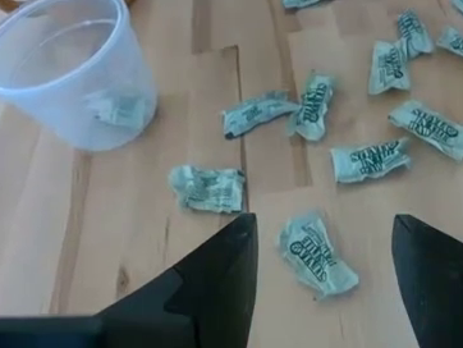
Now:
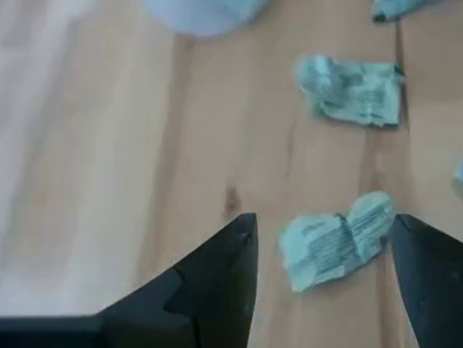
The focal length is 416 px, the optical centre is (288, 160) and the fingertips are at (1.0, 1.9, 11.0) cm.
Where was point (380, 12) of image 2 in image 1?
[229, 131]
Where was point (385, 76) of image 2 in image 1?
[231, 177]
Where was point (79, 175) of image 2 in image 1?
out of view
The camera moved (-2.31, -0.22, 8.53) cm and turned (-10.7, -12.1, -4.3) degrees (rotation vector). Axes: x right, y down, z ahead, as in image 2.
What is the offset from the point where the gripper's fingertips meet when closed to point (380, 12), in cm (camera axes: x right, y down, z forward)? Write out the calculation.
In image 1: (229, 131)
Lens distortion: small
With the camera's turn undone = (229, 131) rotated by (10.7, 12.1, 4.3) degrees = (322, 50)
Parallax in x = 322 - 380 = -58 px
Pixels from centre = 322 - 288 = 34 px
Depth = (focal length * move right - pixels from centre * move ahead) / parallax = (416 * (-2.31) - 34 * 8.53) / (-58) = (-960.96 - 290.02) / (-58) = -1250.98 / (-58) = 21.6 cm
Right of the camera = (x - centre x) * depth / focal length = (380 - 288) * 21.6 / 416 = 4.8 cm
Down from the camera = (y - centre y) * depth / focal length = (12 - 160) * 21.6 / 416 = -7.7 cm
From the fingertips = (right, down, depth) - fingertips = (4.8, -7.7, 21.6) - (1.0, 1.9, 11.0) = (3.8, -9.6, 10.6) cm
Between the fingers? no
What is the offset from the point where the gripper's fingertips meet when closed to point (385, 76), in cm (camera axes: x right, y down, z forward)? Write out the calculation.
In image 1: (231, 177)
Lens distortion: small
With the camera's turn undone = (231, 177) rotated by (10.7, 12.1, 4.3) degrees = (321, 98)
Parallax in x = 321 - 385 = -64 px
Pixels from centre = 321 - 288 = 33 px
Depth = (focal length * move right - pixels from centre * move ahead) / parallax = (416 * (-2.31) - 33 * 8.53) / (-64) = (-960.96 - 281.49) / (-64) = -1242.45 / (-64) = 19.4 cm
Right of the camera = (x - centre x) * depth / focal length = (385 - 288) * 19.4 / 416 = 4.5 cm
Down from the camera = (y - centre y) * depth / focal length = (76 - 160) * 19.4 / 416 = -3.9 cm
From the fingertips = (right, down, depth) - fingertips = (4.5, -3.9, 19.4) - (1.0, 1.9, 11.0) = (3.5, -5.8, 8.4) cm
Between the fingers? no
